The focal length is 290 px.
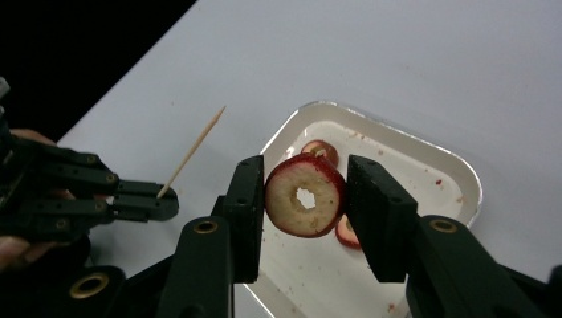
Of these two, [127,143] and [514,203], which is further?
[127,143]

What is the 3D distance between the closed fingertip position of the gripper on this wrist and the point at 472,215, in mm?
112

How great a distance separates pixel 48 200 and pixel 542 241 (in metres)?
0.293

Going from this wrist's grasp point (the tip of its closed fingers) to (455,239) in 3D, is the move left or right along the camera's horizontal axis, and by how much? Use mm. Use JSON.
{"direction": "right", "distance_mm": 28}

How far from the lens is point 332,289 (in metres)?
0.186

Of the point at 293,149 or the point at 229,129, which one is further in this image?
the point at 229,129

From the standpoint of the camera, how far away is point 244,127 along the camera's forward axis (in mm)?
291

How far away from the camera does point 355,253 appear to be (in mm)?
190

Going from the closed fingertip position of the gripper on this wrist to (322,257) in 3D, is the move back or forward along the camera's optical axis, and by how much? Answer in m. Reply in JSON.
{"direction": "forward", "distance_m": 0.085}

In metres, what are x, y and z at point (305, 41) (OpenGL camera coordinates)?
(0.027, 0.128, -0.315)

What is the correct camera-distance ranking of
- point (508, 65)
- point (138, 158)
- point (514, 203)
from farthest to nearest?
point (138, 158) > point (508, 65) > point (514, 203)

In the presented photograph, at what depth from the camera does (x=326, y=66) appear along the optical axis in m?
0.284

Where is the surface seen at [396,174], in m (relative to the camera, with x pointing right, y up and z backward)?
(0.082, -0.011, -0.203)

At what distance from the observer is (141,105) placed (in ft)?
1.296

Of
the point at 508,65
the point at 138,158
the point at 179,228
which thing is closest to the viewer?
the point at 508,65

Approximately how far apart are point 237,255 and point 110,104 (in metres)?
0.451

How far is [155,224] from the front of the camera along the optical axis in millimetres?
280

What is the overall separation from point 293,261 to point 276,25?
27.8 cm

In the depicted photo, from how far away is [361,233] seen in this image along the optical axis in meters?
0.085

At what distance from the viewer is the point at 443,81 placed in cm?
22.4

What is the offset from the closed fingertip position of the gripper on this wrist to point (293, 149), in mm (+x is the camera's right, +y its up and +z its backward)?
(3, 15, -139)

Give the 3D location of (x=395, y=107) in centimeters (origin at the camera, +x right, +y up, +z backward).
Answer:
(9.2, 4.1, -23.1)

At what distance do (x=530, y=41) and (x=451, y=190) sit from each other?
132 millimetres

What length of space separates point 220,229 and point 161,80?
1.291 feet

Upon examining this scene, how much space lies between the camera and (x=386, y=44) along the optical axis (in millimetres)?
265

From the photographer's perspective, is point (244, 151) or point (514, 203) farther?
point (244, 151)

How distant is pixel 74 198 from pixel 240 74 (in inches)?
8.13
